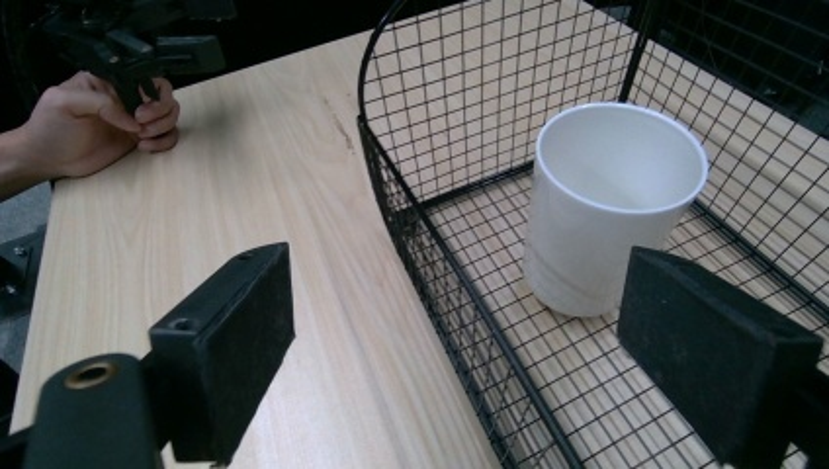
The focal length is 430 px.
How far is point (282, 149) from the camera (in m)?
0.390
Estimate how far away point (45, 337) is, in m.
0.291
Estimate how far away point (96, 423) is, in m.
0.049
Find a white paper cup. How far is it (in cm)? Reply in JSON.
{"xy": [620, 172], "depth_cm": 23.5}
